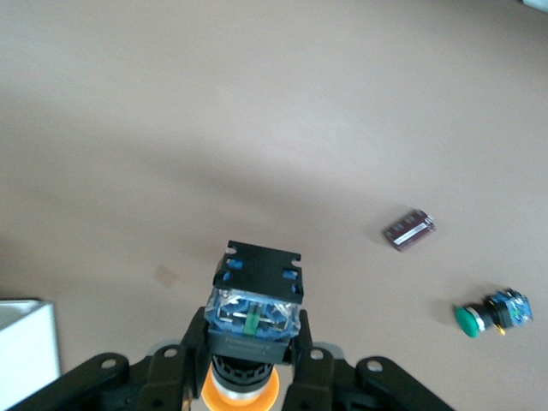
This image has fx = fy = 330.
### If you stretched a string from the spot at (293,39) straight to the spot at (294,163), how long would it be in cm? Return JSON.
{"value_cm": 14.6}

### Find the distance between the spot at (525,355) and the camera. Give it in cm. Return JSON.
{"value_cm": 43.9}

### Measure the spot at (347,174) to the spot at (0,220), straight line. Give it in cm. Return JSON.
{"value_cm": 46.4}

